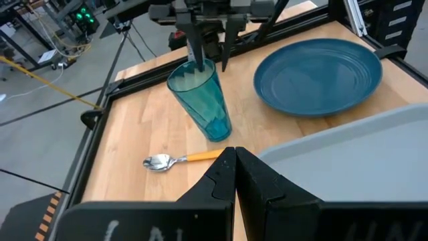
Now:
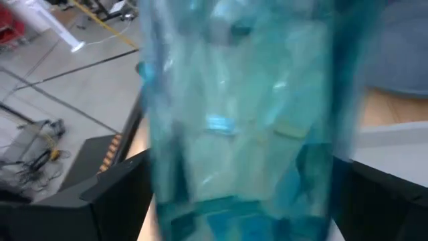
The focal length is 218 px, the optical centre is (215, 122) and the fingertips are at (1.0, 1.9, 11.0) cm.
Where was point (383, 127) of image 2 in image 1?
[294, 141]
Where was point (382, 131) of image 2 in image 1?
[294, 144]
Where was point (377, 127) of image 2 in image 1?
[291, 142]
